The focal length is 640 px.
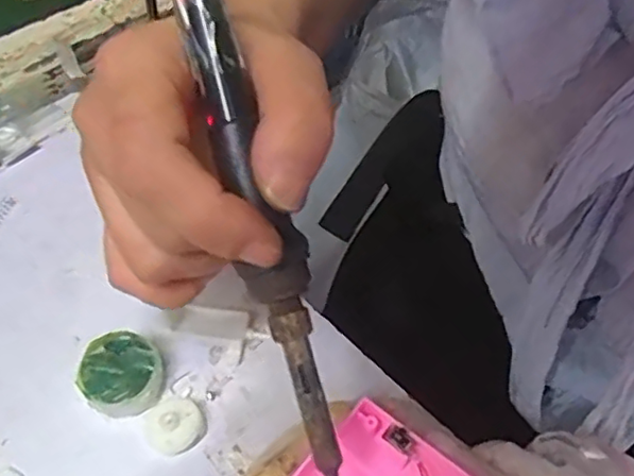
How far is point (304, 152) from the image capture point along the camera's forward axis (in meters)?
0.181

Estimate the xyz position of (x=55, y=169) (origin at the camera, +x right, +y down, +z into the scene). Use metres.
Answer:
(-0.142, -0.037, 0.348)

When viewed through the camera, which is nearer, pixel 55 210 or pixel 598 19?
pixel 598 19

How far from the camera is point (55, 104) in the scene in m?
0.377

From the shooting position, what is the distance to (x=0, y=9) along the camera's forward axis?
1.418 ft

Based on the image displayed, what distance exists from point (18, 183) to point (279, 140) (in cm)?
21.9

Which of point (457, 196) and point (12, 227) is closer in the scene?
point (12, 227)

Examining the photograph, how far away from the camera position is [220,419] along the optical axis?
268 millimetres

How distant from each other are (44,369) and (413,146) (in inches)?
10.02

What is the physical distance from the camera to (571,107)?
0.755 feet

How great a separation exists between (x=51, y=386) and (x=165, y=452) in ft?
0.200

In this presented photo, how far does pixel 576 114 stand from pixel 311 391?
13.6 cm

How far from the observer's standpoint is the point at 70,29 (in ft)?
1.321

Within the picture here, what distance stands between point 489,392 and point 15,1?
40.7 cm

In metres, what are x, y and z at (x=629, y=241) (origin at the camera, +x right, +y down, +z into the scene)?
(0.112, 0.001, 0.230)

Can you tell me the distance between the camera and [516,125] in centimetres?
24.7

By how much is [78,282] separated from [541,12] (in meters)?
0.235

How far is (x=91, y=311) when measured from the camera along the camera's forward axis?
30.0 cm

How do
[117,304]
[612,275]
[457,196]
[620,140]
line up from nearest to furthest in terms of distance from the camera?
[620,140] → [612,275] → [117,304] → [457,196]

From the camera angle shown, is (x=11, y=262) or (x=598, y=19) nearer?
(x=598, y=19)

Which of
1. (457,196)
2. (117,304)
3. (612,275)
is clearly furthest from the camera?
(457,196)

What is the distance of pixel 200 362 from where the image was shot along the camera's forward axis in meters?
0.283

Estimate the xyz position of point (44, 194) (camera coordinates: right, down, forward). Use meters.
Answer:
(-0.145, -0.023, 0.338)
